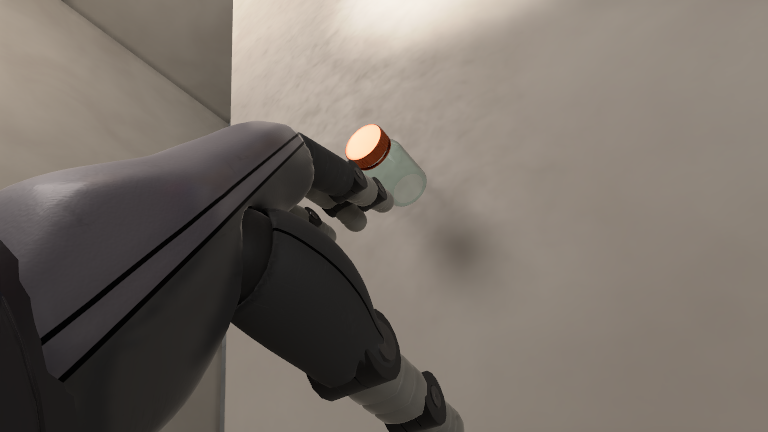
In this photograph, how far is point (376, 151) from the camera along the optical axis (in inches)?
13.97

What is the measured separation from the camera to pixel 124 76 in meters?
2.27

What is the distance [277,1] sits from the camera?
1.16 metres

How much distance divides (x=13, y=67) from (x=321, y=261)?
2.43 metres

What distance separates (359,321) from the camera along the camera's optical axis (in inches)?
3.47

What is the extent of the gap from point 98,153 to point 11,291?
2.23 meters

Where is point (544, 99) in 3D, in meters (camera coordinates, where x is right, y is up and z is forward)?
(0.176, 0.128, 0.384)

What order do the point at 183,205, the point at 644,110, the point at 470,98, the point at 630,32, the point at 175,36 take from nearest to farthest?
the point at 183,205
the point at 644,110
the point at 630,32
the point at 470,98
the point at 175,36

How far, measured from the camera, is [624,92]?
0.34m

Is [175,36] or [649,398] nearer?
[649,398]

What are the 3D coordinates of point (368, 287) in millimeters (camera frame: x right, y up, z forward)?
(-18, -82, 400)

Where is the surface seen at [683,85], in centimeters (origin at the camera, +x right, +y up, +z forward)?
(26.4, 11.5, 30.9)

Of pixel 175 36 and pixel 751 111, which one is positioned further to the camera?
pixel 175 36

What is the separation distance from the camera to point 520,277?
311 mm

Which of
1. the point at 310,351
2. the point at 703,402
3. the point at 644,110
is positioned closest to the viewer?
the point at 310,351

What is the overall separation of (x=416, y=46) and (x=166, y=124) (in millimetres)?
2339

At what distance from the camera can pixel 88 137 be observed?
69.37 inches

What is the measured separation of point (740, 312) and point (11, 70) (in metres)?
2.51

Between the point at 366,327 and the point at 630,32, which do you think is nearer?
the point at 366,327

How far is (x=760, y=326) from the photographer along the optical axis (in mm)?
217

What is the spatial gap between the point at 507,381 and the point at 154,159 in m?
0.29

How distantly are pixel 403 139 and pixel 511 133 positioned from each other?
0.493 feet

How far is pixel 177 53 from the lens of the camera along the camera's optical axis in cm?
256.2
